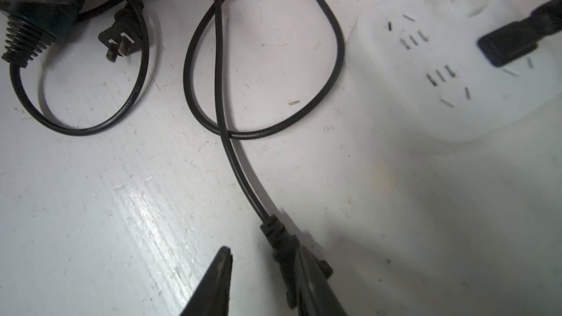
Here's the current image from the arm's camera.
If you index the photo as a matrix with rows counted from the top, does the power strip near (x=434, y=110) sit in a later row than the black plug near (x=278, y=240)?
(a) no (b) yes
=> a
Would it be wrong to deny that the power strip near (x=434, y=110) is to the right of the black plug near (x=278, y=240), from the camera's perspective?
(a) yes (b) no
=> a
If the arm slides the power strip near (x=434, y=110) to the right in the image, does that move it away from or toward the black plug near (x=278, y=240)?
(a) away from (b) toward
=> a
